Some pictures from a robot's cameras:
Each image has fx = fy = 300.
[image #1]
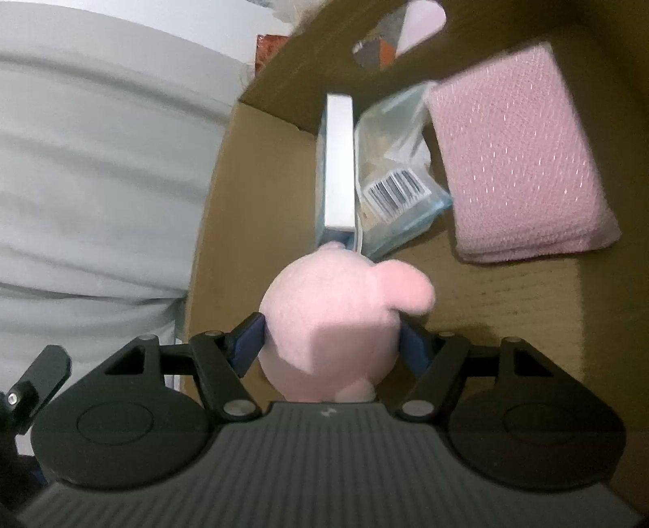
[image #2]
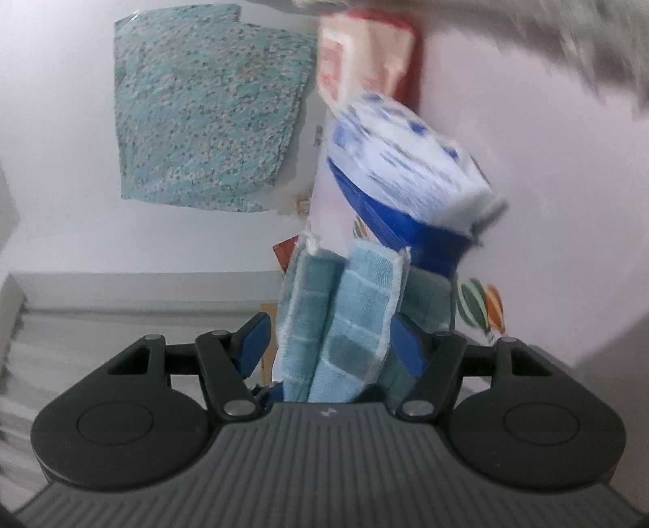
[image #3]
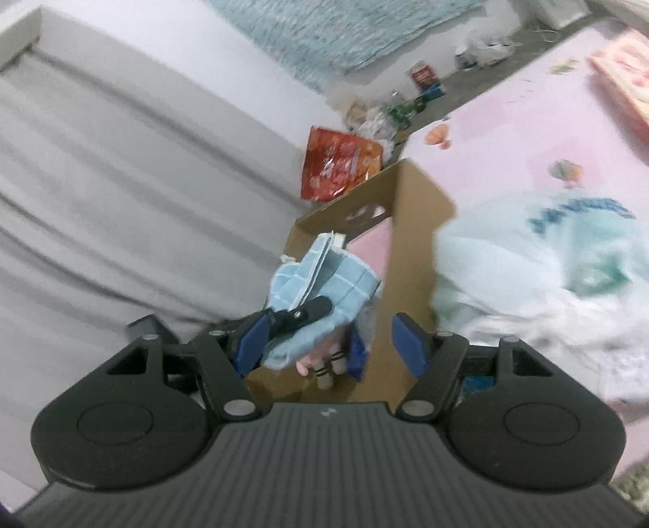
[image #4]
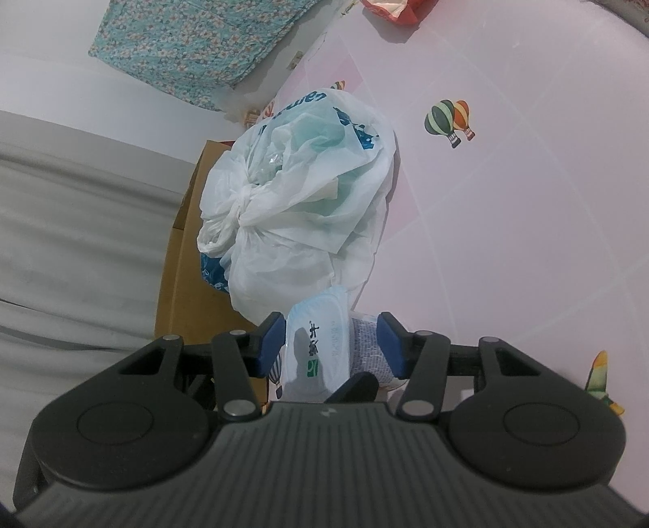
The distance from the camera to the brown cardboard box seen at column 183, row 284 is 330 millimetres.
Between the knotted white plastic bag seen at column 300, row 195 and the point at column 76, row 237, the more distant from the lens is the point at column 76, row 237.
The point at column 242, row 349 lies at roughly 96 millimetres from the camera.
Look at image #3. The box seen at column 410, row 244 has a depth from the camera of 355 millimetres.
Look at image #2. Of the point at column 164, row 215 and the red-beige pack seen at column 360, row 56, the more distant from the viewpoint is the point at column 164, row 215.
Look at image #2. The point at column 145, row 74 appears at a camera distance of 1204 millimetres.
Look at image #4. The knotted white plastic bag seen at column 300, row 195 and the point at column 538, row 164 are 159 millimetres apart.
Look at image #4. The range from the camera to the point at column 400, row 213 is 226 millimetres.
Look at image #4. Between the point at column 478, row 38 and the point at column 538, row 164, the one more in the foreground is the point at column 538, row 164.
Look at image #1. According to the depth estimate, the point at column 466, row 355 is 83 millimetres from the camera.
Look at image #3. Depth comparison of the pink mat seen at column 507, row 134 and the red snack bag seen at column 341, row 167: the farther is the red snack bag.
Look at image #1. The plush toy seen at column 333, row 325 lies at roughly 120 millimetres from the camera.
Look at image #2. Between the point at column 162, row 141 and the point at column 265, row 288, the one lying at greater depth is the point at column 265, row 288.
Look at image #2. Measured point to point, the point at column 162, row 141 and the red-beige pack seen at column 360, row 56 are 1722 millimetres apart.
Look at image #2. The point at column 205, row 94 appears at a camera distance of 1374 millimetres.
